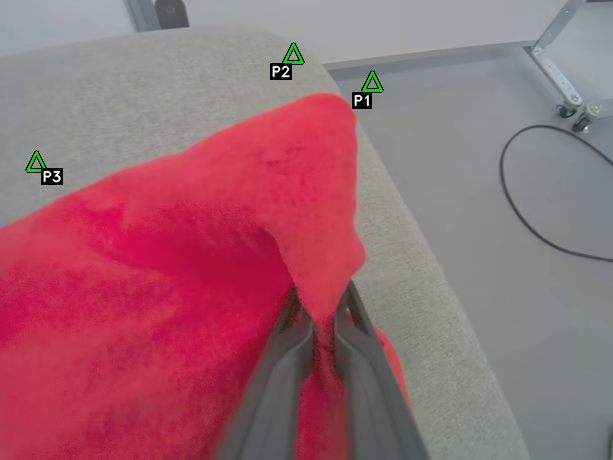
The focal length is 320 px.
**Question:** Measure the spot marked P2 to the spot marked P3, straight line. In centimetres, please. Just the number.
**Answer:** 24.3

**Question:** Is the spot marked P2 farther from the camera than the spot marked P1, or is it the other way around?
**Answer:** spot marked P1

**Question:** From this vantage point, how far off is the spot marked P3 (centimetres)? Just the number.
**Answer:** 22.2

